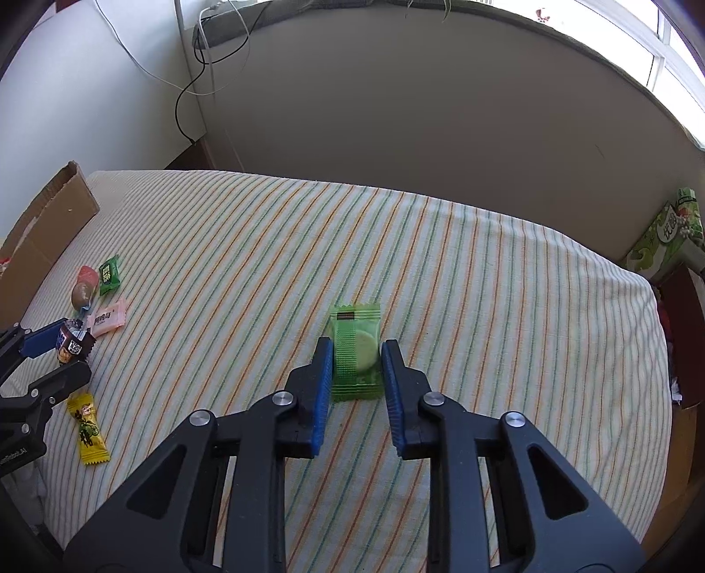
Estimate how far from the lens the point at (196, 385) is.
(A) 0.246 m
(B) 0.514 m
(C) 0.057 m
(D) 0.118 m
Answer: (D) 0.118 m
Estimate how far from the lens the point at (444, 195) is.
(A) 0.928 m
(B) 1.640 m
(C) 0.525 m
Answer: (C) 0.525 m
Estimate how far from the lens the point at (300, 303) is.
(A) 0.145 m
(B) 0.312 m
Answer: (A) 0.145 m
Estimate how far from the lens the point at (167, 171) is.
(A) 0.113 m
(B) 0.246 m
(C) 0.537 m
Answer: (B) 0.246 m
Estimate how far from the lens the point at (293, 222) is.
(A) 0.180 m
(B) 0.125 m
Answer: (A) 0.180 m
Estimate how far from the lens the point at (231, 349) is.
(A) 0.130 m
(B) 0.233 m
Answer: (A) 0.130 m
